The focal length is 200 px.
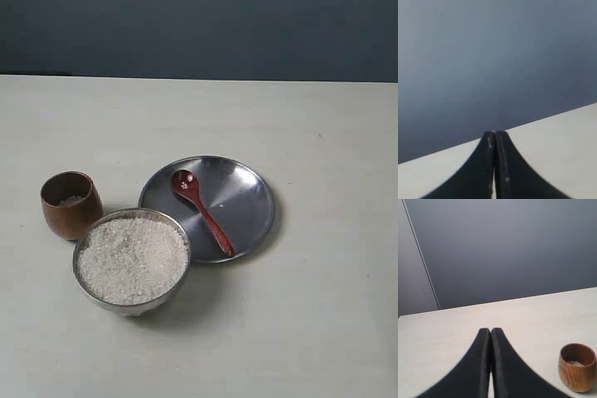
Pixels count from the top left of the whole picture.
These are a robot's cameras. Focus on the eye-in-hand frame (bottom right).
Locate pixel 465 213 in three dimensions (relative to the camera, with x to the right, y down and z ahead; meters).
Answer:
(-0.144, -0.384, 0.907)

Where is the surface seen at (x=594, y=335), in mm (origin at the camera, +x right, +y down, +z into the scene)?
(261, 98, 575)

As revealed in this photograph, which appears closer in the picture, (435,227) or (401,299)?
(435,227)

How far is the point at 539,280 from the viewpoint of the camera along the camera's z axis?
1.08 meters

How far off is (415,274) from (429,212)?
0.32 metres

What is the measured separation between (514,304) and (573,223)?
480 mm

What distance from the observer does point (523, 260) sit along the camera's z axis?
1021 millimetres

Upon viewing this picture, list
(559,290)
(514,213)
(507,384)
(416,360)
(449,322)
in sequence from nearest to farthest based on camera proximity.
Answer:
1. (507,384)
2. (416,360)
3. (449,322)
4. (514,213)
5. (559,290)

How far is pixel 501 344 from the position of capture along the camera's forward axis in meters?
0.10

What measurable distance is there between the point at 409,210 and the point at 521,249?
0.55m

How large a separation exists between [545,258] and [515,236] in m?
0.19

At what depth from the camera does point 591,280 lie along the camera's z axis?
108.4cm

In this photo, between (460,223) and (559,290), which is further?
(559,290)

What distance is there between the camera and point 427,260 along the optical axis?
3.328 feet

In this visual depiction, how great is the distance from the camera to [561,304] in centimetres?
73.2

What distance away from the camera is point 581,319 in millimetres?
641

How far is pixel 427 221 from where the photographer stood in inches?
36.24
